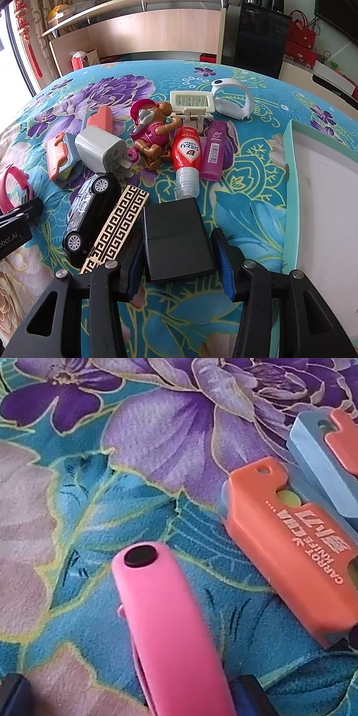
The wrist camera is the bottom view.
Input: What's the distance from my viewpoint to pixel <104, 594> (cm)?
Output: roughly 12.9 cm
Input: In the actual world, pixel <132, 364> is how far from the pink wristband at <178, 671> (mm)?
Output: roughly 186 mm
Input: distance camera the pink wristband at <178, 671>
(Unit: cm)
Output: roughly 8.6 cm
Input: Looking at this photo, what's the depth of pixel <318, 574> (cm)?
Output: roughly 12.1 cm
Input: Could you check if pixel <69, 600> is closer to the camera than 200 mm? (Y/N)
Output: Y
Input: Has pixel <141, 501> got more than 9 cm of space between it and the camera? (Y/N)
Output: Y
